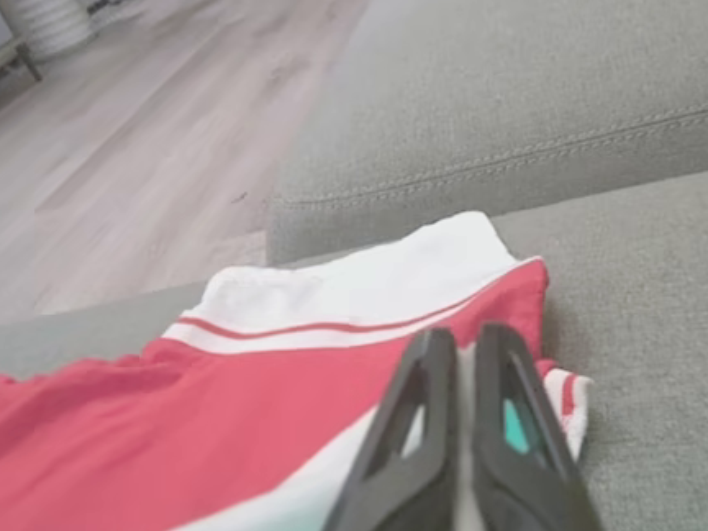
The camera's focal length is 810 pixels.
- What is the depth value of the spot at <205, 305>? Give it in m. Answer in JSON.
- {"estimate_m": 0.341}
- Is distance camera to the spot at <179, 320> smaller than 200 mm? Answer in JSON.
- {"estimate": false}
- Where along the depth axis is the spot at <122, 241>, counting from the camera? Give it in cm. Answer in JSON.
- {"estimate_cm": 149.2}
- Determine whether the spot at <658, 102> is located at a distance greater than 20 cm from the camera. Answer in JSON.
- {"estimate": true}
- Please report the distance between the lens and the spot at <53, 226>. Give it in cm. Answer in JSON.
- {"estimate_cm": 169.5}
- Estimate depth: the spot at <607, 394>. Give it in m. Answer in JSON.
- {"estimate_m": 0.223}
